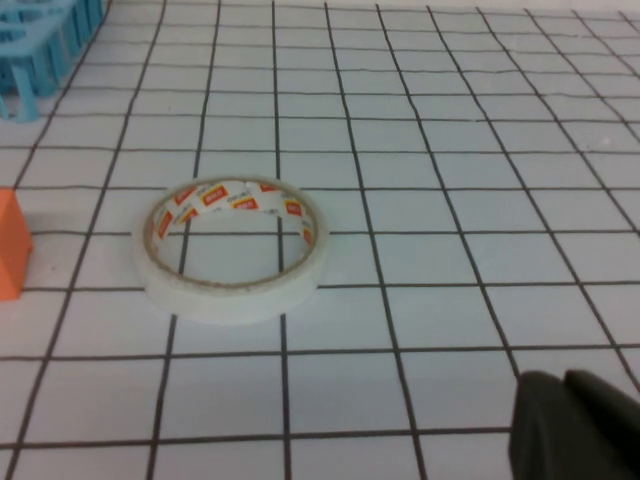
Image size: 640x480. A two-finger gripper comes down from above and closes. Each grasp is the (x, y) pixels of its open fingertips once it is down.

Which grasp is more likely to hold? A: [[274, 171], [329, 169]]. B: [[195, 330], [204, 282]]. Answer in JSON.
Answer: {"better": "B", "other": "misses"}

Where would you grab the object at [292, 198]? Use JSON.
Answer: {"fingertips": [[284, 247], [348, 245]]}

